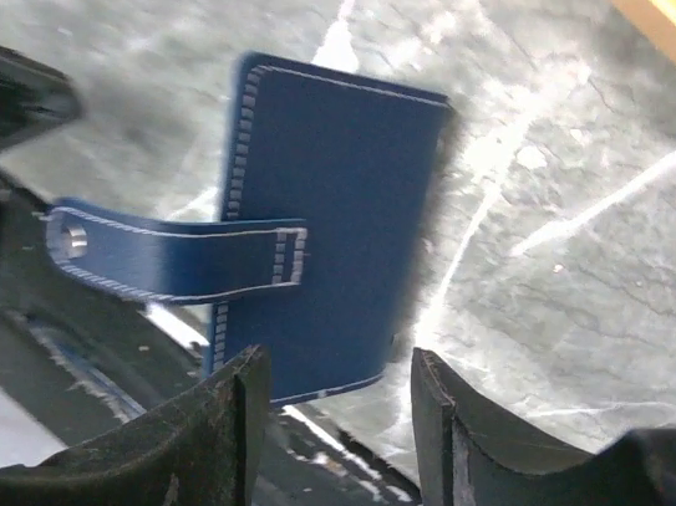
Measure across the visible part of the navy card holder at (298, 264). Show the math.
Actual size ~ 7.8 cm
Edge pixels: (209, 331), (275, 56)
Size in pixels = sqrt((275 - 209)**2 + (331 - 56)**2) = 283 px
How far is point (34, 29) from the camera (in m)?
0.25
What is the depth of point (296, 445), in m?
0.24
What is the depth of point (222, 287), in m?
0.14
